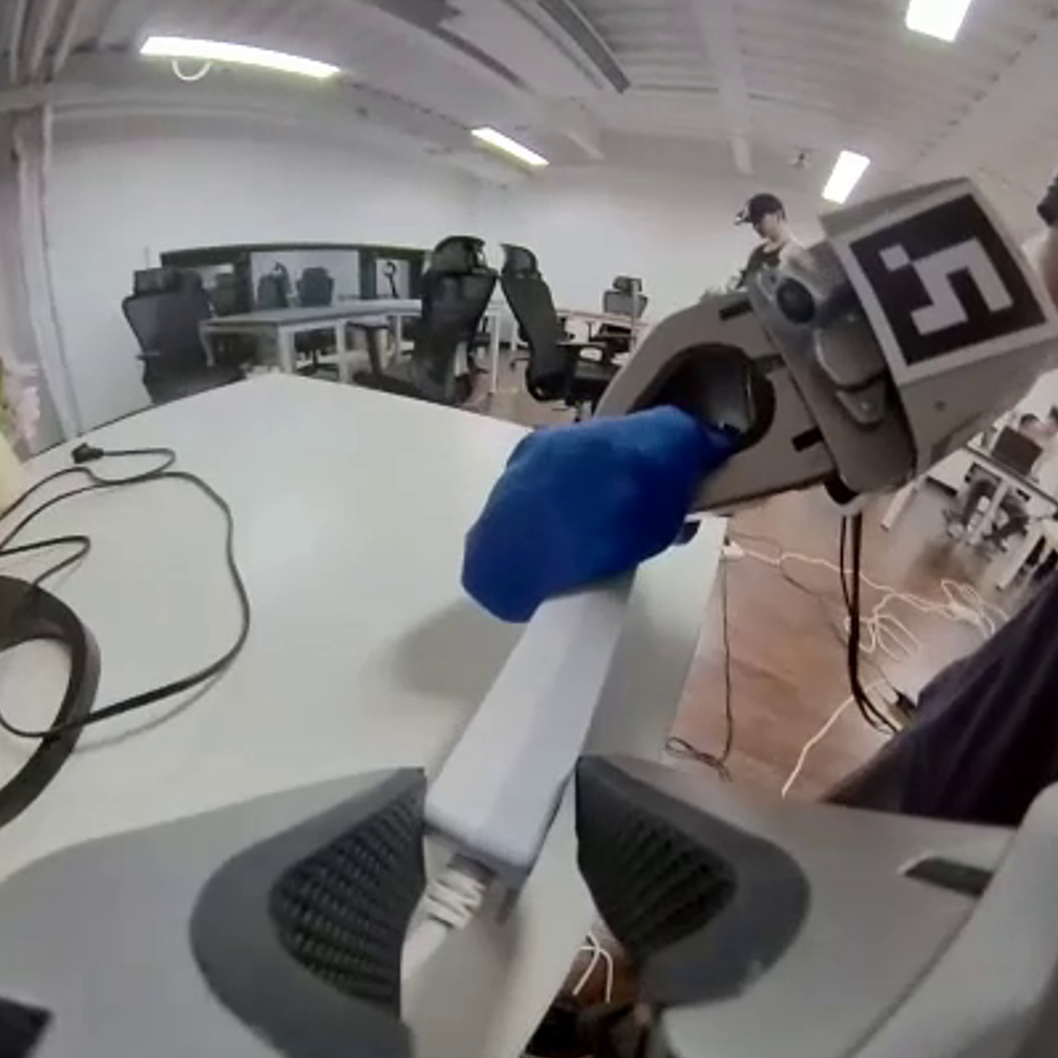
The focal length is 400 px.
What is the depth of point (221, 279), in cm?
266.4
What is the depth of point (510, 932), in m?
0.101
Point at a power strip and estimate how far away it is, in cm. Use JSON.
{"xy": [531, 698], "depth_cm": 11.1}
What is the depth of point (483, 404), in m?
3.183
